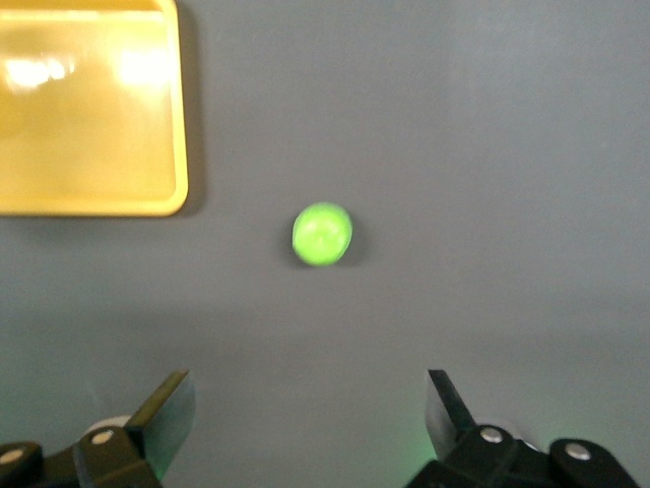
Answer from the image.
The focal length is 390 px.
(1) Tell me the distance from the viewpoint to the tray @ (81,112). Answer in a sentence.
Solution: That's 495 mm.
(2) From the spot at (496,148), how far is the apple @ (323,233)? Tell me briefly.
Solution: Best guess: 247 mm.
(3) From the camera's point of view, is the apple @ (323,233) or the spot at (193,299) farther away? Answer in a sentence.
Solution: My answer is the spot at (193,299).
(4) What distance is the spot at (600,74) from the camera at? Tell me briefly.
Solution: Approximately 475 mm.
